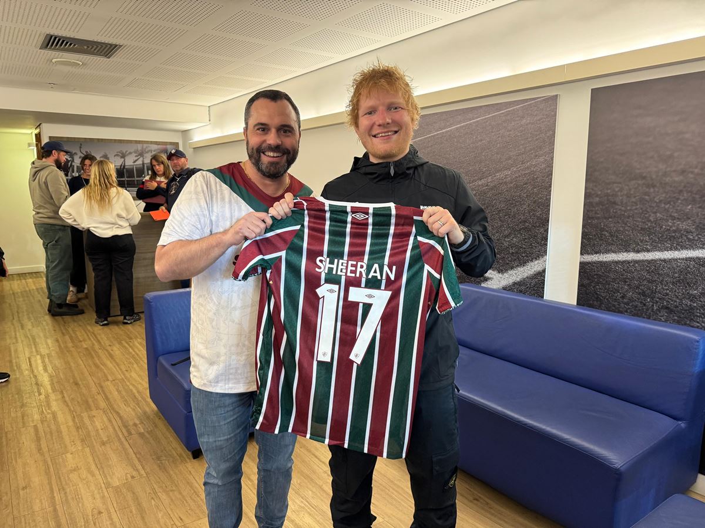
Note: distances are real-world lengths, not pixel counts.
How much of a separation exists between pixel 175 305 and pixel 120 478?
101 centimetres

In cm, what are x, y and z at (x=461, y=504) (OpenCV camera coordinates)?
(52, 115, 222)

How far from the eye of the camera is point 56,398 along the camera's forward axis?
334cm

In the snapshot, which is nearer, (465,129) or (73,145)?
(465,129)

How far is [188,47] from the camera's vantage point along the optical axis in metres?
4.34

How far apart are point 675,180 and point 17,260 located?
31.3 ft

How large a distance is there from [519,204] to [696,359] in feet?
5.03

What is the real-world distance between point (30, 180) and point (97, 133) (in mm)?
2653

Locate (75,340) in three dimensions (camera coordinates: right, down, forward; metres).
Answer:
(-2.71, 0.75, 4.57)

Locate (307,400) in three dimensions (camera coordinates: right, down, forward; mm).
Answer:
(-137, 419, 1428)

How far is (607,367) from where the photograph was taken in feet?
7.66

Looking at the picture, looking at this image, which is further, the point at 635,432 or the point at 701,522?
the point at 635,432

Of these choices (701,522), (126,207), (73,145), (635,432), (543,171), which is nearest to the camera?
(701,522)

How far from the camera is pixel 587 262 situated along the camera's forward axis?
2920mm

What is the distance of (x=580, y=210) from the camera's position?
296cm

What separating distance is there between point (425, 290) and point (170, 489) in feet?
5.98

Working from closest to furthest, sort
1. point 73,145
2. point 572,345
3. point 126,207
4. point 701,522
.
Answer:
point 701,522 < point 572,345 < point 126,207 < point 73,145

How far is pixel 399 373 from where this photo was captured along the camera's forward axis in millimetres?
1332

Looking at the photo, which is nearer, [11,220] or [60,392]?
[60,392]

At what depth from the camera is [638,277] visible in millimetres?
2684

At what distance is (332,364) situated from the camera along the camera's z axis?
1398 mm

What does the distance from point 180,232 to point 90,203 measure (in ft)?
12.7

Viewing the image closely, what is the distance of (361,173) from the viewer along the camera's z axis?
1.48m
